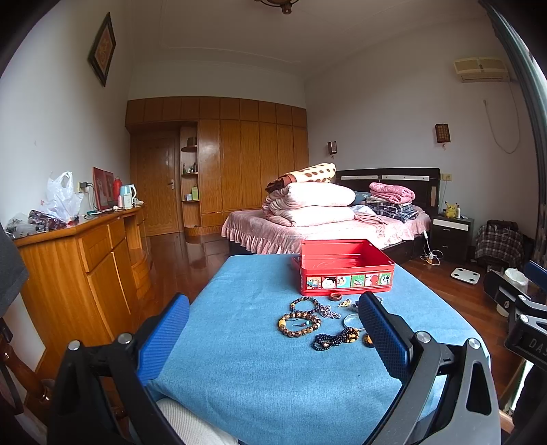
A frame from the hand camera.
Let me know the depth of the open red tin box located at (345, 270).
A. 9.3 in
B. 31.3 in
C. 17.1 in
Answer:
C.
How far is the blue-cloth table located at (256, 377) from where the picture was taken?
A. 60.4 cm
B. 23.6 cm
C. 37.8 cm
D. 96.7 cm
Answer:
B.
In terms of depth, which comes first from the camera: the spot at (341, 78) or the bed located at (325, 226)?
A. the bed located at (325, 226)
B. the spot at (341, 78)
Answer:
A.
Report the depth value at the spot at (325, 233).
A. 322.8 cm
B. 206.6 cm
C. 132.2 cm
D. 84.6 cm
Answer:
C.
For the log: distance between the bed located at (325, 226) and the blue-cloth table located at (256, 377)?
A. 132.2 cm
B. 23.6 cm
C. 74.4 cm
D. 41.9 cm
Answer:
A.
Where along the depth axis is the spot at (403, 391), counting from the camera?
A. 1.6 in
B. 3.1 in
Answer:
A.
